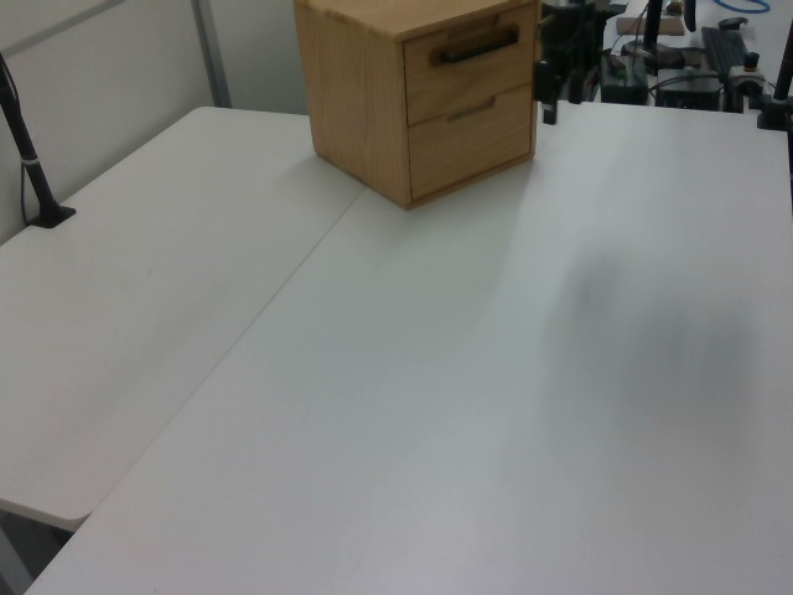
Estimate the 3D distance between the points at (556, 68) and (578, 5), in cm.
9.1
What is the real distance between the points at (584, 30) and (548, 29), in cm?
5.0
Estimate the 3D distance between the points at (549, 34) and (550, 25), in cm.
1.3
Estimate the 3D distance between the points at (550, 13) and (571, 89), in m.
0.160
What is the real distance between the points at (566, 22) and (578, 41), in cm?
3.3
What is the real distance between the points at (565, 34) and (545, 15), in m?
0.039
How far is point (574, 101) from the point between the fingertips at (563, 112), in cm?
3.8
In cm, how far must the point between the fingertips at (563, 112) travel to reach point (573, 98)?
3.8
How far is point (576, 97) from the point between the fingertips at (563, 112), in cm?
3.9
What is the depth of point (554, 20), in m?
1.061
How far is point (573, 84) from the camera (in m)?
1.182
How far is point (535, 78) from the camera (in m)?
1.093
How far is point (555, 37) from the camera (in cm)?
107.2
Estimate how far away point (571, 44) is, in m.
1.071
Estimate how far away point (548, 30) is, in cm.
107.4
